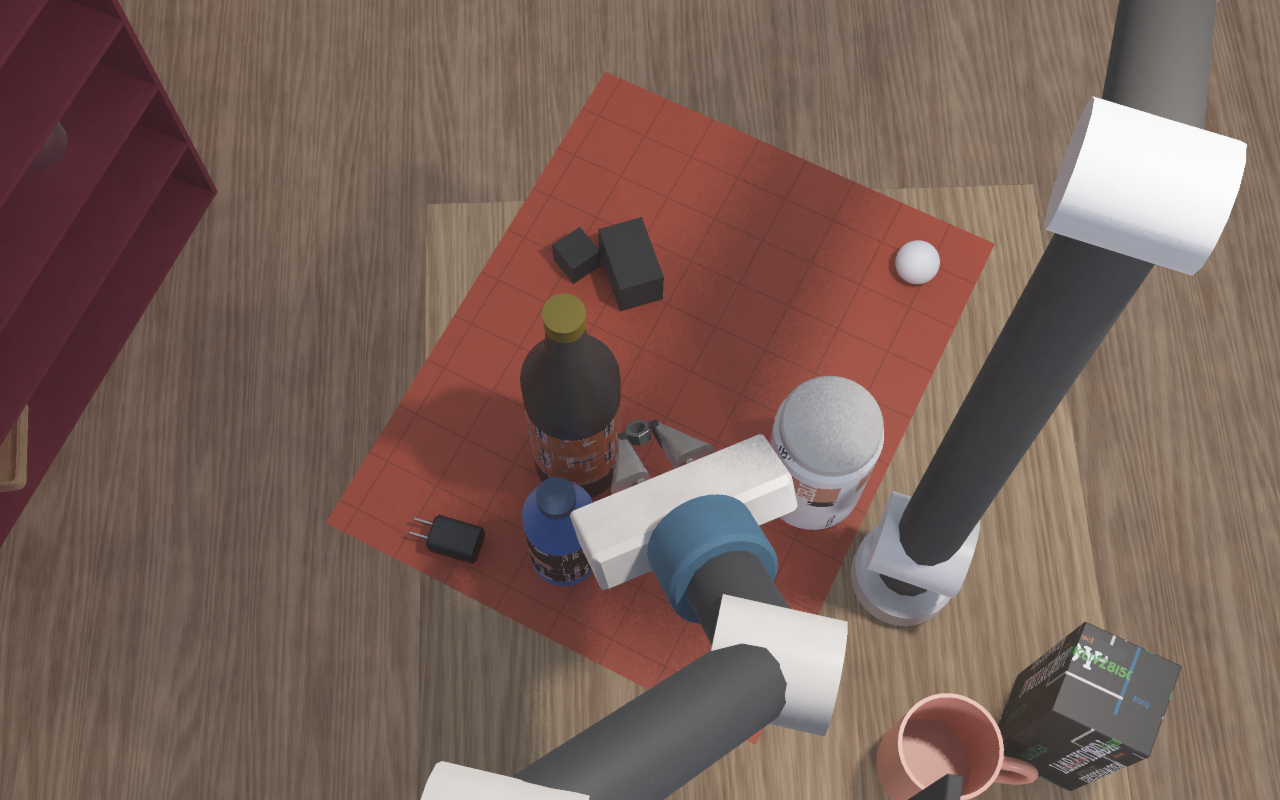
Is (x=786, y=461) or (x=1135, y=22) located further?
(x=786, y=461)

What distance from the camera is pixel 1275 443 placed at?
2214mm

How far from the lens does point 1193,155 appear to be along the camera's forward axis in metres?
0.658

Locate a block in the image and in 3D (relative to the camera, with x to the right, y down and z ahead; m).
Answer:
(576,255), at (-0.057, -0.130, 1.324)

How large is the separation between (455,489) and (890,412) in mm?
389

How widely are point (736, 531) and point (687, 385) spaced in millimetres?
457

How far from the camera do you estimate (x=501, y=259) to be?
1.357m

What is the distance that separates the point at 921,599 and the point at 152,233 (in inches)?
61.42

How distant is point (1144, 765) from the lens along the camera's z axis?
203.7 centimetres

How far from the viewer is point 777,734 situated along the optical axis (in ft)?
3.935

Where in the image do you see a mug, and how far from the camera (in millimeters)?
[946, 748], 1192 millimeters

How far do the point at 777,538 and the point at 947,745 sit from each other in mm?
219

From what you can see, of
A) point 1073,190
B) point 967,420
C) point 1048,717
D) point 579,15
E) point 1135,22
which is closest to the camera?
point 1073,190

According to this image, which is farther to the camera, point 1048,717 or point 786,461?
point 786,461

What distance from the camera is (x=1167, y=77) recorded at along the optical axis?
70.7cm

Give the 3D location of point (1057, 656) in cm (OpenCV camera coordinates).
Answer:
(30.7, 18.9, 108.1)

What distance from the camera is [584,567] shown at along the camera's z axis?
1.212m

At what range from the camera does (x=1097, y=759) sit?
1.066 m

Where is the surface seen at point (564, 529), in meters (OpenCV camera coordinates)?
(-0.058, 0.099, 1.126)
